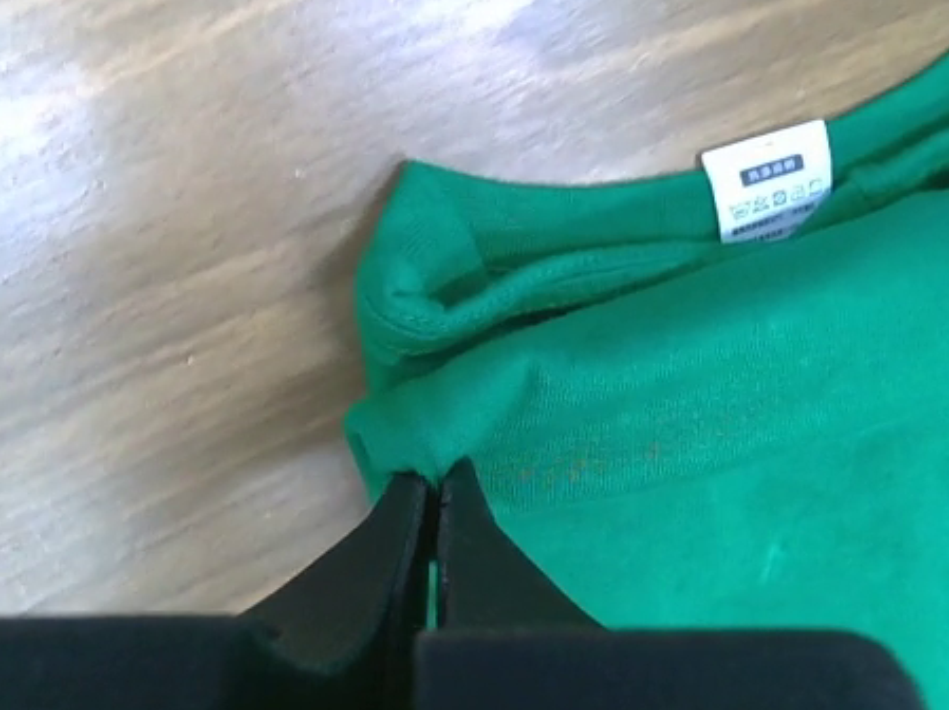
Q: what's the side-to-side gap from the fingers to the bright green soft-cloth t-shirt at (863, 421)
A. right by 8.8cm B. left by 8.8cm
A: A
